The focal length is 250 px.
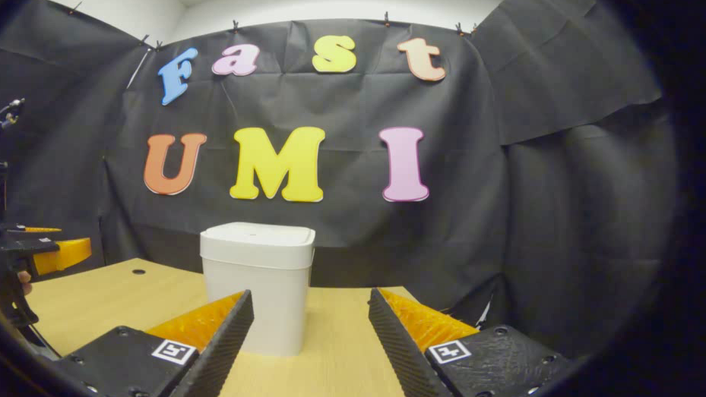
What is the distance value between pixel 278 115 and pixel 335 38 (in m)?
0.52

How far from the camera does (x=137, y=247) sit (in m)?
0.77

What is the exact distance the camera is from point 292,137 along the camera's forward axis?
34.10 inches

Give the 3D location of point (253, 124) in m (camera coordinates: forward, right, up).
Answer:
(0.853, -0.382, 0.332)

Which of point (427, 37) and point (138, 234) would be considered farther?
point (427, 37)

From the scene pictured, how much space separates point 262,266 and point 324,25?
3.960ft

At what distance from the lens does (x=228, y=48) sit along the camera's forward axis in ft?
2.82

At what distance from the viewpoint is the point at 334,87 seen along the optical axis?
34.95 inches

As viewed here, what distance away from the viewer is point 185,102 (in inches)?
32.76

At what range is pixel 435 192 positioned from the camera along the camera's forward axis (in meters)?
0.86

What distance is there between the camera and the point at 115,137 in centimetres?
72.4

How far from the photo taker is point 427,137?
84.7 centimetres

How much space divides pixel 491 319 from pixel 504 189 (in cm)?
63.5

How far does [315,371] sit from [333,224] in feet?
1.87

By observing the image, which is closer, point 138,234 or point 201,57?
point 138,234

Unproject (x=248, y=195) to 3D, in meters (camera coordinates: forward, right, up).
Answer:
(0.844, -0.387, 0.010)

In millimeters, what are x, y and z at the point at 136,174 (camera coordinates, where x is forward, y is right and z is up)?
(774, -973, 111)

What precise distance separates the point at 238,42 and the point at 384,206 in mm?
1122

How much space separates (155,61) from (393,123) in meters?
1.36

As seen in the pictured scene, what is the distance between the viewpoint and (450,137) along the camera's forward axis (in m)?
0.85
